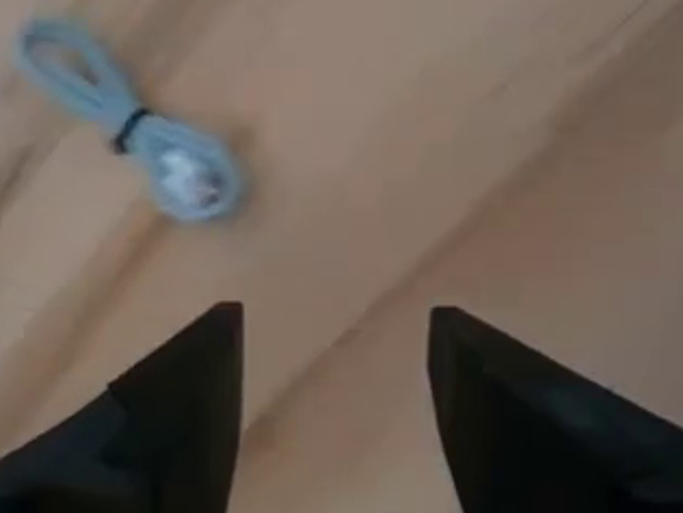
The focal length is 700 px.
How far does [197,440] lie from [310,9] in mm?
197

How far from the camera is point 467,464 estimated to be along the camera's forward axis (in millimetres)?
94

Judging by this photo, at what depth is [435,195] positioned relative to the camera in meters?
0.231

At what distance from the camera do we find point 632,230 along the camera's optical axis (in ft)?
0.699

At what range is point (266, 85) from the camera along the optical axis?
0.245 m

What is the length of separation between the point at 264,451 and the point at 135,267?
8.5 centimetres

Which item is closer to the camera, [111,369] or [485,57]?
[485,57]

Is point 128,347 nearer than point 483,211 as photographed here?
No

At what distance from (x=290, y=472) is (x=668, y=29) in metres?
0.190

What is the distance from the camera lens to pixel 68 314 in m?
0.280

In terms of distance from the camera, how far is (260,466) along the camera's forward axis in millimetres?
260

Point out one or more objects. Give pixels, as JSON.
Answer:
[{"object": "short grey cable", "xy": [128, 135]}]

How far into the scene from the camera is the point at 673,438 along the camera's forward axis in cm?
7.1

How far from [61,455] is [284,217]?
190mm

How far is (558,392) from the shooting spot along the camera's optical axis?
0.262 feet

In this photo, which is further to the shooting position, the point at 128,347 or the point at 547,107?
the point at 128,347

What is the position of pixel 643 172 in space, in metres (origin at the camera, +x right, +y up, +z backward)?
(0.088, 0.025, -0.212)

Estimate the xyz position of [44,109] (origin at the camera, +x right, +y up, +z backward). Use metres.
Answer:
(-0.121, 0.060, -0.273)
